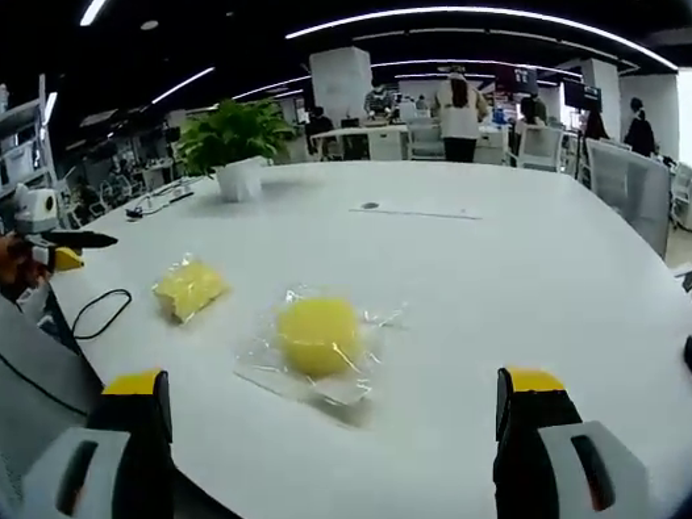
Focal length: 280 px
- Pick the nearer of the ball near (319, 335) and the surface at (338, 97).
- The ball near (319, 335).
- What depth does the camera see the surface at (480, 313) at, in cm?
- 29 cm.
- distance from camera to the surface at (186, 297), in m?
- 0.33 m.
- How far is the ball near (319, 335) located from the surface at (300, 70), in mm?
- 6337 mm.
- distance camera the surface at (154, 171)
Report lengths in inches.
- 177 in.
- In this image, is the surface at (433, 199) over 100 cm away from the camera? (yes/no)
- No.
